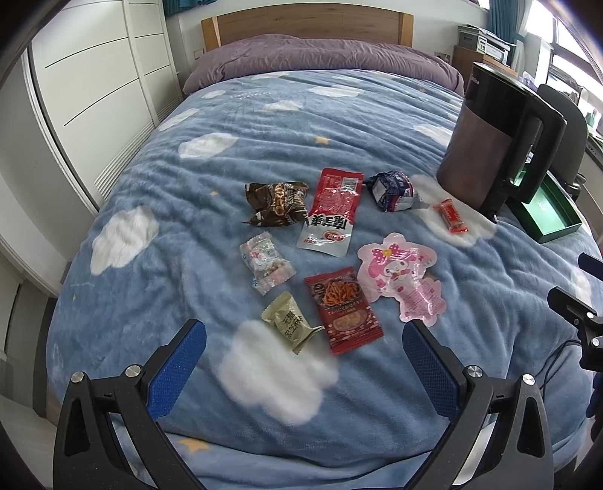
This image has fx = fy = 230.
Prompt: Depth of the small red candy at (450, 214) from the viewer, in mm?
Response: Approx. 285 mm.

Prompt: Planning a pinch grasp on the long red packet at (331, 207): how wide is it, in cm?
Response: Approx. 6.0 cm.

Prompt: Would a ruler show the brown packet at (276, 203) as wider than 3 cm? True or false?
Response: True.

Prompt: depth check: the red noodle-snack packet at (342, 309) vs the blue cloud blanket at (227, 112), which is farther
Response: The blue cloud blanket.

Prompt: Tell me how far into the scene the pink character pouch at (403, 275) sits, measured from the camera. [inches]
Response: Approx. 9.7 in.

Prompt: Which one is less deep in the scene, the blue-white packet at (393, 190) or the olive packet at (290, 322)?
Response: The olive packet.

